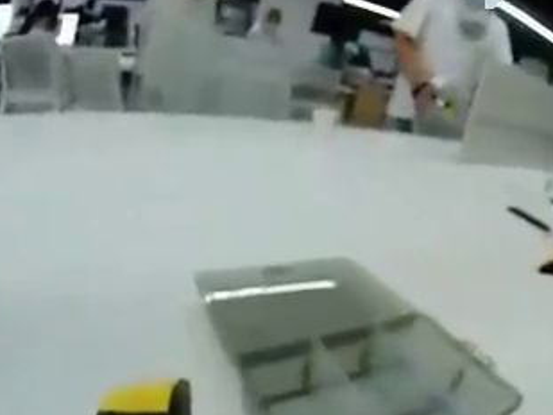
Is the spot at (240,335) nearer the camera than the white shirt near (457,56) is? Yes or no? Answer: yes
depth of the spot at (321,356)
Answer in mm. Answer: 261
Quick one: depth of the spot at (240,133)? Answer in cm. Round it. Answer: 99
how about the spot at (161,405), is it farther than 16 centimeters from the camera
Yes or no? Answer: no
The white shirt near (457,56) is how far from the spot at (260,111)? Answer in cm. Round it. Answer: 81
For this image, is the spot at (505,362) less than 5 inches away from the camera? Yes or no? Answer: no
